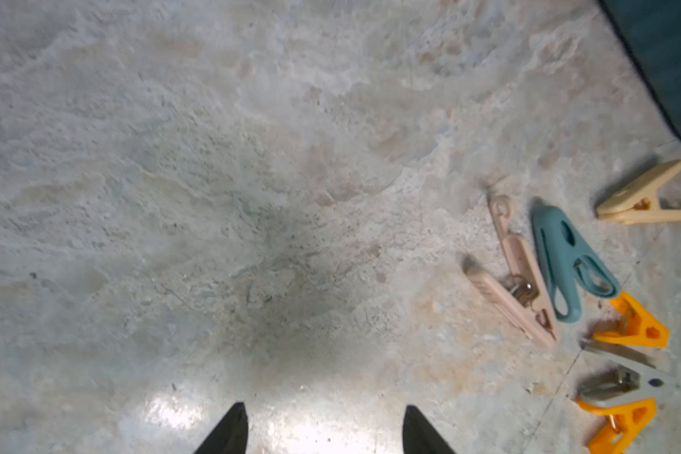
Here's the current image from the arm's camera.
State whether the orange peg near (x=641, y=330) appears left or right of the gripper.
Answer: right
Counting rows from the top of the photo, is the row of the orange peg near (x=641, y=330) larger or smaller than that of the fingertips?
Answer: Smaller.
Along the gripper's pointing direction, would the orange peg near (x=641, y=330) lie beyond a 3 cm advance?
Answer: Yep.
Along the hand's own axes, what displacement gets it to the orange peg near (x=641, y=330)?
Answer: Right 18.0 cm, down 2.1 cm and forward 6.1 cm.
